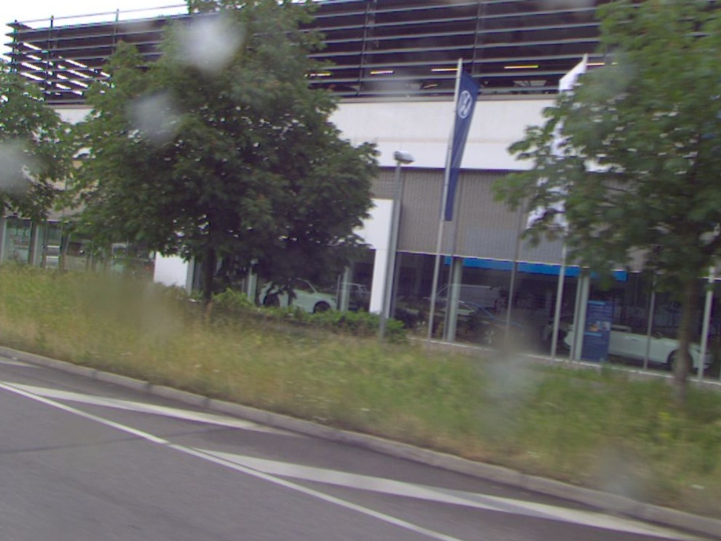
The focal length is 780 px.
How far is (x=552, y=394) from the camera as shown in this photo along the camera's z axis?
10079mm

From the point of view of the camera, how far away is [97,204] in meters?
15.3

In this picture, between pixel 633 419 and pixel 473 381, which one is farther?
pixel 473 381

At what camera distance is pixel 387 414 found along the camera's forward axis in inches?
347

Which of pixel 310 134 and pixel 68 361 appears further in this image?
pixel 310 134

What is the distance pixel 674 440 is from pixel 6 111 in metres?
21.0

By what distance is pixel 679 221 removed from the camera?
1043 cm

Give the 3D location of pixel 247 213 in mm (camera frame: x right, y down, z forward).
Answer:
(-2113, -1007, 14502)

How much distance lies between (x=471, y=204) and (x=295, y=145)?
43.9 feet

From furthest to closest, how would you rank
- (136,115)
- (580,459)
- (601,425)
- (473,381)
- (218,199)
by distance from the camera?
(136,115) > (218,199) > (473,381) > (601,425) > (580,459)

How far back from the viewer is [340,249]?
17039 mm

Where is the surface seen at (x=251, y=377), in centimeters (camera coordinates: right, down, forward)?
(-137, 130, 970)

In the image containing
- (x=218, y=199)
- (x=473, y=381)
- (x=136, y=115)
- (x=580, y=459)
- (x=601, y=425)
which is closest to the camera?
(x=580, y=459)

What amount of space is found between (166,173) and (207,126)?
1.50 m

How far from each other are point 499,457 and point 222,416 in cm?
317

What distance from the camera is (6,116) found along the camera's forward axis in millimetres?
22261

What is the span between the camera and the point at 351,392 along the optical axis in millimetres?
9456

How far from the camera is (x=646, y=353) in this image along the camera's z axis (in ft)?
85.2

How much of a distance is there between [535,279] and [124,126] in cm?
3354

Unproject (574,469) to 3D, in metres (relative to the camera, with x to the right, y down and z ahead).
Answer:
(2.07, 1.86, 7.42)

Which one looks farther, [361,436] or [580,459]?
[361,436]

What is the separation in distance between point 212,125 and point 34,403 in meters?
7.60

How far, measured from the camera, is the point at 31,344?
38.1ft
